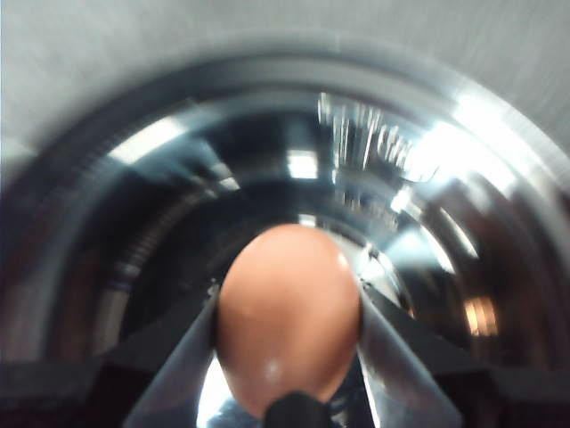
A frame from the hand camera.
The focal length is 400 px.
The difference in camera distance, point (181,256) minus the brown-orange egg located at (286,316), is 130 mm.
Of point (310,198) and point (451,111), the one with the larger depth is point (310,198).
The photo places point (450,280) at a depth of 203 mm.
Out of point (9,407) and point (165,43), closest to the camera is point (9,407).
